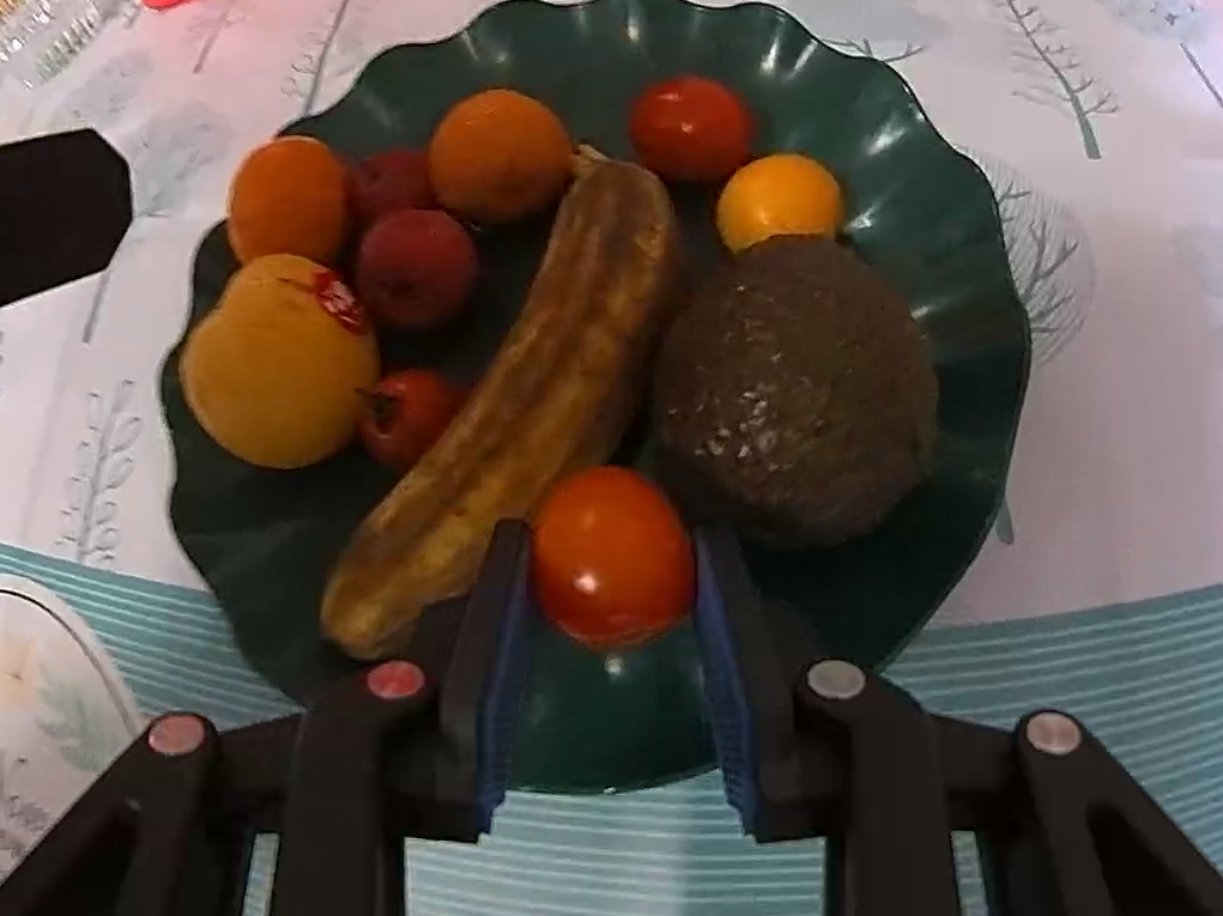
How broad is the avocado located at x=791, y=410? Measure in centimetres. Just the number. 6
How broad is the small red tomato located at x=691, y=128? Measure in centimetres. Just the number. 4
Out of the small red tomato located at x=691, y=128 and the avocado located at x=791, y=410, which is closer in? avocado
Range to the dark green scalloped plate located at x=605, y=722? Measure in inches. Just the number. 6
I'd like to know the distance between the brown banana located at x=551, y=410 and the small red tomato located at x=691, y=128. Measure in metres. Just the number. 0.10
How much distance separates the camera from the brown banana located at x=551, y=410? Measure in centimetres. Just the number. 15
